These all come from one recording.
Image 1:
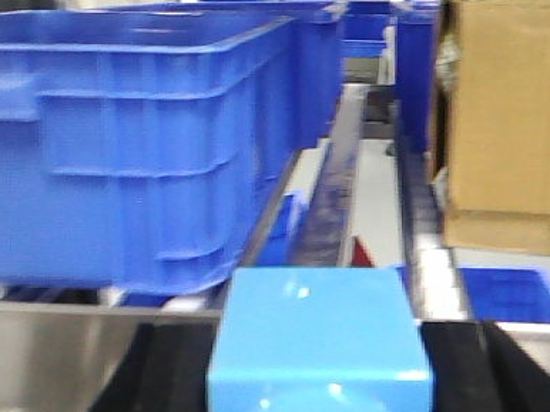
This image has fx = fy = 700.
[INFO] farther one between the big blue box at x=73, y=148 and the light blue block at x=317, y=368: the big blue box
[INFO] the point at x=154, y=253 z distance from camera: 46.4 centimetres
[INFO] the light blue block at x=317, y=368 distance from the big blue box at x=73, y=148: 39.0 centimetres
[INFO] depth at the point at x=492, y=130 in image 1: 49.7 centimetres
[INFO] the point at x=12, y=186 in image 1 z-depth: 47.2 centimetres
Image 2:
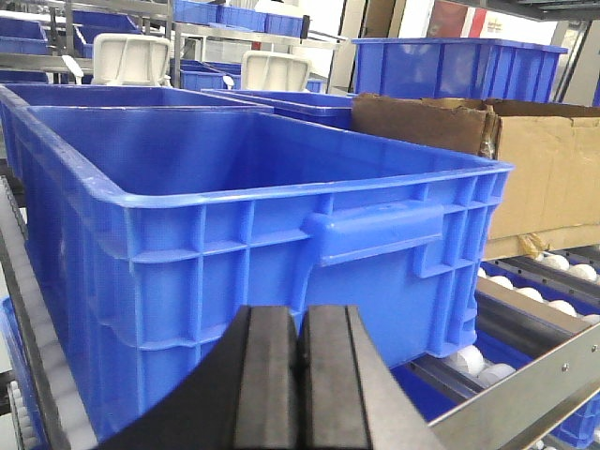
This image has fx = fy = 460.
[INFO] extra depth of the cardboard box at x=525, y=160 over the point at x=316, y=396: 49.2 centimetres
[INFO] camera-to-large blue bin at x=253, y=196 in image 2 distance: 23.4 centimetres
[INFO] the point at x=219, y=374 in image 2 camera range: 8.4 centimetres
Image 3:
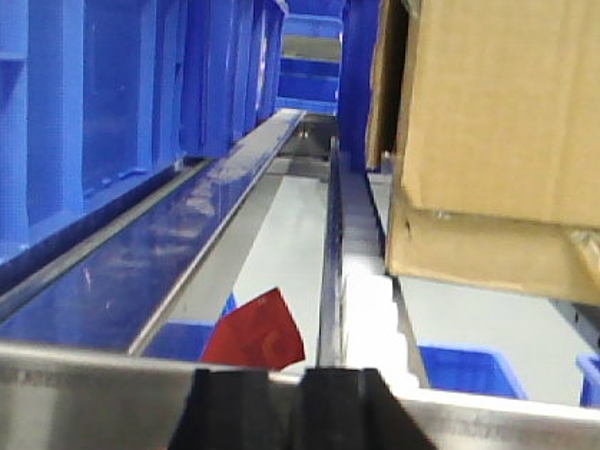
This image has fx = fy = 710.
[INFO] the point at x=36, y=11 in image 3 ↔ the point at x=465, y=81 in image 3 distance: 18.4 centimetres
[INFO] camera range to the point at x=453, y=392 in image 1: 9.4 centimetres
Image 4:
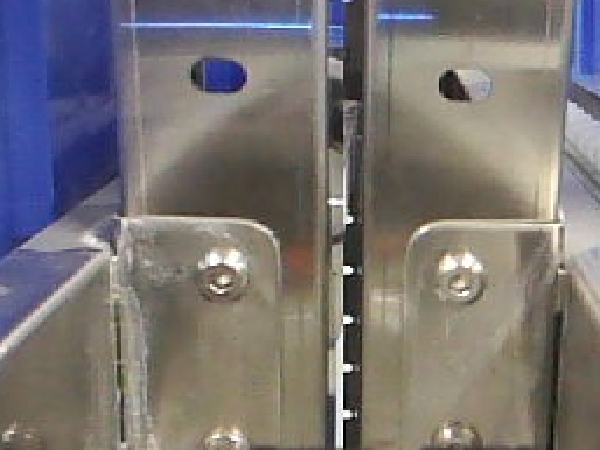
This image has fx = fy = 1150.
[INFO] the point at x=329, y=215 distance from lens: 28.1 centimetres
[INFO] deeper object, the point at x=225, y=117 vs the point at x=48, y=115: the point at x=48, y=115
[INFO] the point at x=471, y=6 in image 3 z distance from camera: 30.1 centimetres
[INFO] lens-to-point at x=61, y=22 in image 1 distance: 85.3 centimetres
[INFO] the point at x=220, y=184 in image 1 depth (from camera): 48.8 centimetres
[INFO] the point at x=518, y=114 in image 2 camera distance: 85.1 centimetres
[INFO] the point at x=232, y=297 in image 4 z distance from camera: 27.5 centimetres
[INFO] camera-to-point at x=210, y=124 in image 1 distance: 45.5 centimetres
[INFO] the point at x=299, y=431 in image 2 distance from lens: 7.4 centimetres
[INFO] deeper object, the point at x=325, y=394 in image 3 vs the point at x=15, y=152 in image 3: the point at x=15, y=152 in image 3
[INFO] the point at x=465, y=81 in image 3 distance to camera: 30.8 centimetres
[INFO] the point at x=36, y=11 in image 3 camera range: 29.6 centimetres
